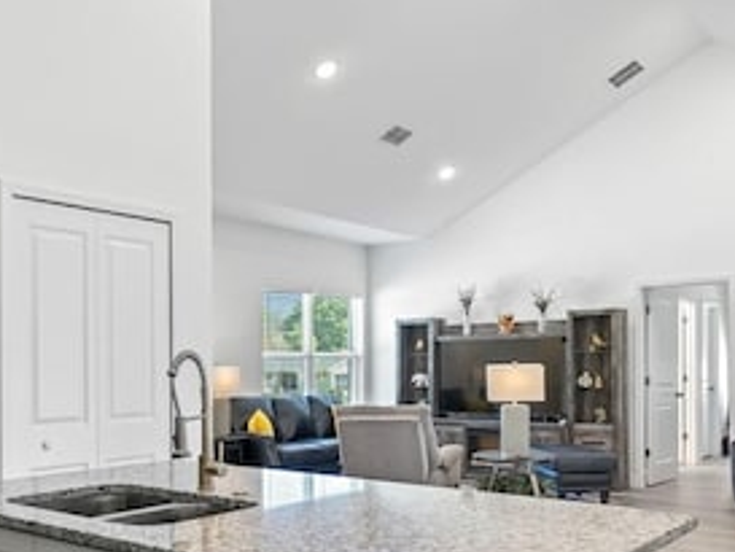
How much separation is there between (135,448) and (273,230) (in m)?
5.34

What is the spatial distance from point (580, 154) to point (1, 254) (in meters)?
6.68

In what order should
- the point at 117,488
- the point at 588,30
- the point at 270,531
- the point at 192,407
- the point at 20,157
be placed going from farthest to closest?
1. the point at 588,30
2. the point at 192,407
3. the point at 20,157
4. the point at 117,488
5. the point at 270,531

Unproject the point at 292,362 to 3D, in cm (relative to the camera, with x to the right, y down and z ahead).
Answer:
(-83, 95, 966)

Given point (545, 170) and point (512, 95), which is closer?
point (512, 95)

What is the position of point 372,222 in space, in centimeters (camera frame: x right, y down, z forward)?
(5, -53, 920)

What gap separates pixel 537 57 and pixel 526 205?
2.25m

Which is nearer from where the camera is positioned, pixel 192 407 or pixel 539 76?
pixel 192 407

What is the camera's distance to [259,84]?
6.38 metres

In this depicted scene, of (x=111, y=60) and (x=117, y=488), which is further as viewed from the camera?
(x=111, y=60)

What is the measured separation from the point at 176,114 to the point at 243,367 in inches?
194

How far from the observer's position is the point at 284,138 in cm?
710

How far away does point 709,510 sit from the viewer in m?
7.17

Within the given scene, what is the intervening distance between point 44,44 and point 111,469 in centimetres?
193

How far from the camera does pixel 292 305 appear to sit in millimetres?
9655

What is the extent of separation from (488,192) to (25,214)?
21.4ft

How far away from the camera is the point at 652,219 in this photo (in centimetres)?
863

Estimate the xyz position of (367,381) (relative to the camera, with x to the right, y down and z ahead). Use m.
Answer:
(-0.01, 1.25, 10.48)

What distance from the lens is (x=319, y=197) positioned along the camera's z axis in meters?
8.22

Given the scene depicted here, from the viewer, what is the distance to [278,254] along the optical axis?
30.9ft

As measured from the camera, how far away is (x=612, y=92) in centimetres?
867

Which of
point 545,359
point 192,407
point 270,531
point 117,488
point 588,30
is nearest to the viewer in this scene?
point 270,531

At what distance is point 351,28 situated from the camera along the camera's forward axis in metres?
6.15
